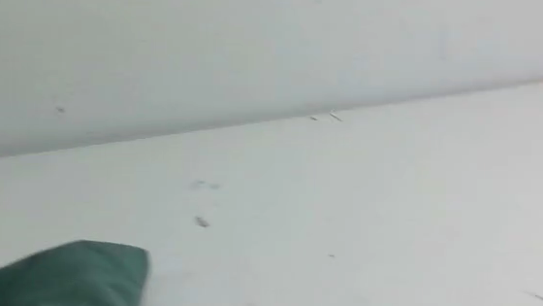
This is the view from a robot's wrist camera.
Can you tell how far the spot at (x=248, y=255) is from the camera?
Maybe 21.8in.
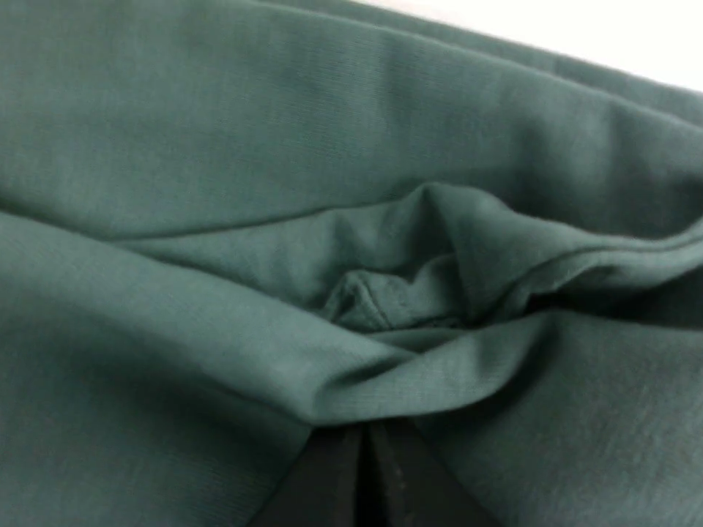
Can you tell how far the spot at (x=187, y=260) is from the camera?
Maybe 5.4in.
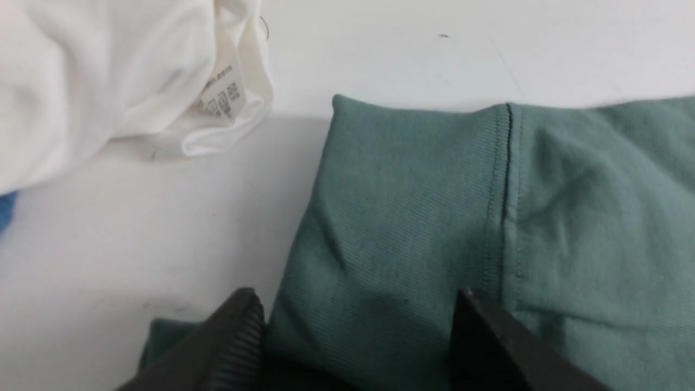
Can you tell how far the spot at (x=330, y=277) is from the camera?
Maybe 4.8in.
